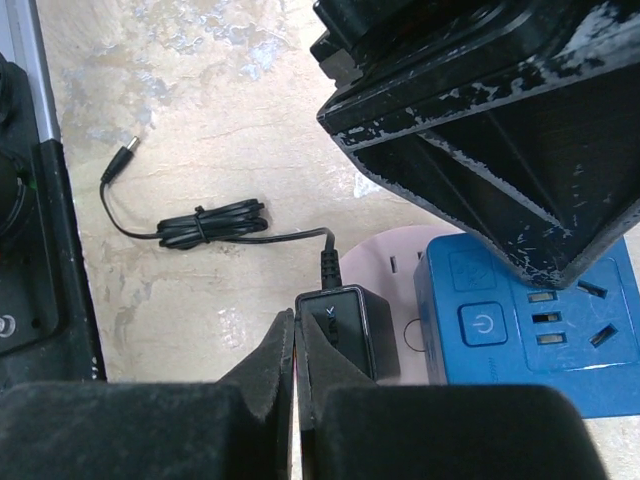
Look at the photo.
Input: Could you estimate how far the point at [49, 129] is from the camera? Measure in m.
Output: 0.288 metres.
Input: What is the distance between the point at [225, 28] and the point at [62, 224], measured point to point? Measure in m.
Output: 0.166 metres.
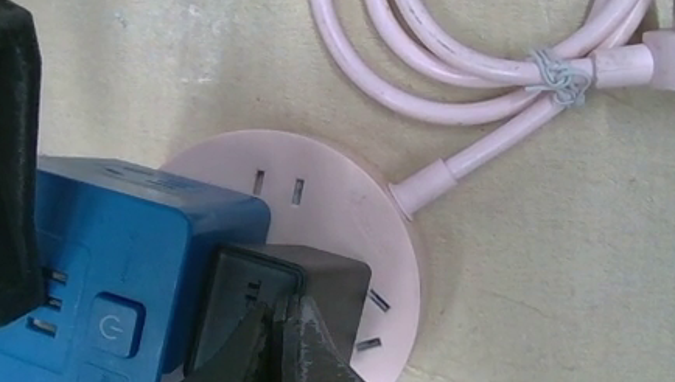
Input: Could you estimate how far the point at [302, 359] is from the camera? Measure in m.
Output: 0.105 metres.
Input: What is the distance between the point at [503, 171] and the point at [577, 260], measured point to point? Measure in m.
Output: 0.037 metres.
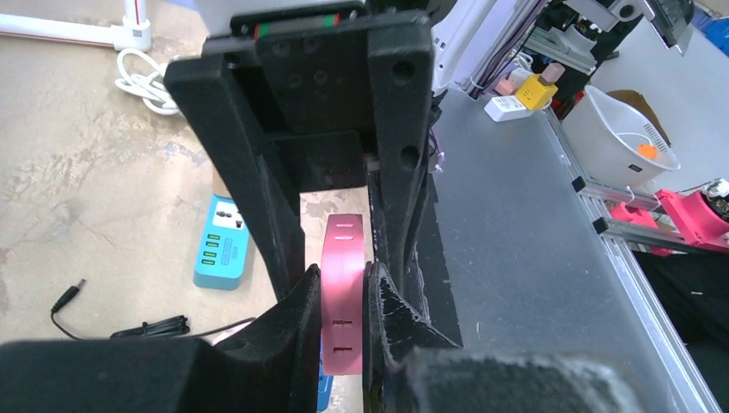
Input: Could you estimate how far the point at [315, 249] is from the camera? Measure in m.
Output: 0.483 metres.
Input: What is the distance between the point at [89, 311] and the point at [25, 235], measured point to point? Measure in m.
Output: 0.105 metres.
